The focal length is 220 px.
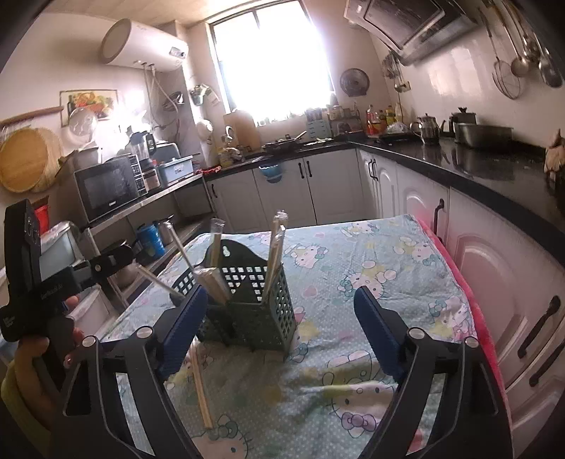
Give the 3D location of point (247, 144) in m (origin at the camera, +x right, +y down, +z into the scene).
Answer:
(-0.336, -0.894, 2.060)

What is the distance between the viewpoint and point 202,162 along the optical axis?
1938 mm

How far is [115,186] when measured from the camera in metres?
0.879

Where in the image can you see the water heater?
(144, 46)

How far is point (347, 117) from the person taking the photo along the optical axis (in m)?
1.767

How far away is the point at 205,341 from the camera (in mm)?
337

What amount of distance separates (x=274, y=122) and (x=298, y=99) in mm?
365

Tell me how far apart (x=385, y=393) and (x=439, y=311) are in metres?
0.162

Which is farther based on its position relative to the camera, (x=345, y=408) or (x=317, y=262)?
(x=317, y=262)

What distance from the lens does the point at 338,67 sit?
1.623m

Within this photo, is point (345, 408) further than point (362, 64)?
No

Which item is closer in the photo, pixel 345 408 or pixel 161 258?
pixel 345 408

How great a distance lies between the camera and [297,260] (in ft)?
1.704

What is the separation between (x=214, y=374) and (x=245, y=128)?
2176mm

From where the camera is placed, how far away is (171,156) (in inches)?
61.97

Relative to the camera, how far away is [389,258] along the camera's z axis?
429 millimetres

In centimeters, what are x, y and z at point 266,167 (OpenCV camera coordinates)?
(-10.3, -47.1, 153.8)

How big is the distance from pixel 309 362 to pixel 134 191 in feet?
4.034

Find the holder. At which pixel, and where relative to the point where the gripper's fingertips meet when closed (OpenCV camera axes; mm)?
(261, 311), offset (-25, 61, 127)
